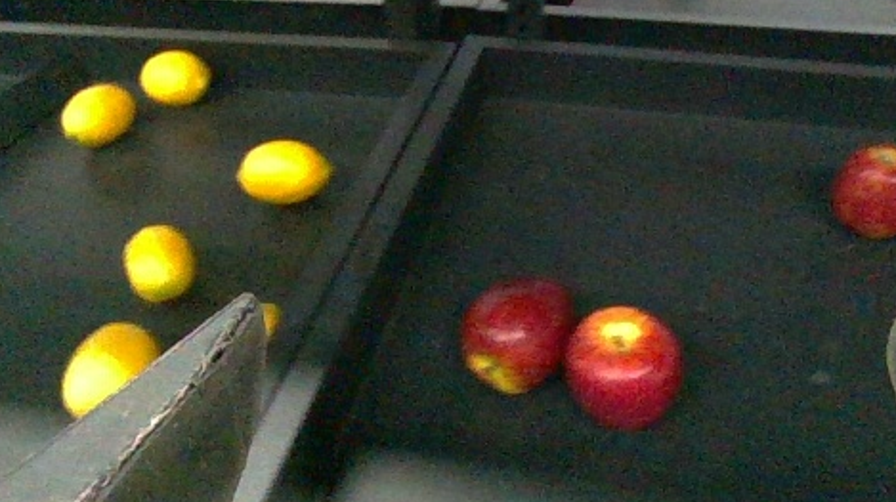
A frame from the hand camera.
Q: real length of the lemon @ (281, 172), in mm?
A: 93 mm
Q: How far does the camera sit from the small yellow fruit @ (100, 111), in mm?
A: 899 mm
Q: Please tell me the depth of the lemon @ (281, 172) as seen from the camera. In mm, please.
A: 768 mm
